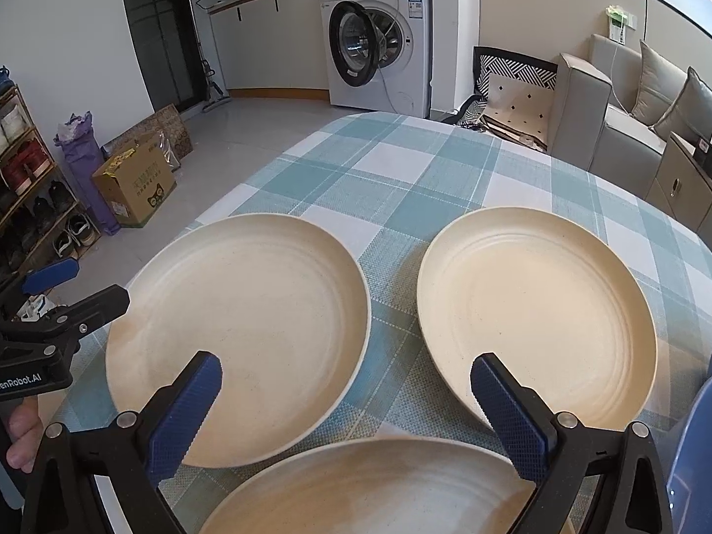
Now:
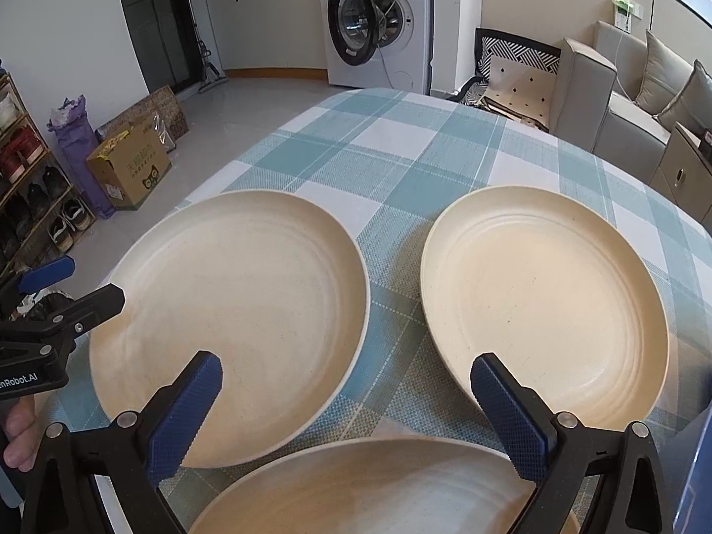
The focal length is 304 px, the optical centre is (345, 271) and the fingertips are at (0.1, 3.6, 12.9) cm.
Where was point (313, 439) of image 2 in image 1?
[319, 442]
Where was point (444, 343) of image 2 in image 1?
[440, 354]
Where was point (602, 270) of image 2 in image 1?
[593, 283]
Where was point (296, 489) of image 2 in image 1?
[301, 487]
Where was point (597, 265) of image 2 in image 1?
[587, 279]
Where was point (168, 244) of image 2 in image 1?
[179, 264]
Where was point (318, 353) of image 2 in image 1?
[322, 363]
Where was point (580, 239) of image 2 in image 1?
[571, 255]
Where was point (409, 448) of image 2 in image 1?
[408, 449]
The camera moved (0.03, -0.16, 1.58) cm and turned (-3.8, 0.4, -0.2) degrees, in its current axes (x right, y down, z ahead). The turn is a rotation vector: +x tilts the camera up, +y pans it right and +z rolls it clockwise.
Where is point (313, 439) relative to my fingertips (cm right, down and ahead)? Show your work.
In image 1: (319, 442)
Lens distortion: too large to triangulate
Estimated depth ≈ 14.0 cm
Right of the camera ≈ -1.7 cm
Down from the camera ≈ 8.7 cm
Offset = (right, down, depth) - fingertips = (-1.7, 8.7, 14.0) - (0.1, 3.6, 12.9) = (-1.8, 5.1, 1.1) cm
Would the fingertips close on that exact spot? no
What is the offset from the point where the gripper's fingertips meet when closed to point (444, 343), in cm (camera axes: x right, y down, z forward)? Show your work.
In image 1: (440, 354)
Lens distortion: too large to triangulate
Estimated depth ≈ 14.6 cm
Right of the camera ≈ 5.0 cm
Down from the camera ≈ 3.7 cm
Offset = (right, down, depth) - fingertips = (5.0, 3.7, 14.6) - (0.1, 3.6, 12.9) = (4.9, 0.1, 1.7) cm
Would the fingertips close on that exact spot? no
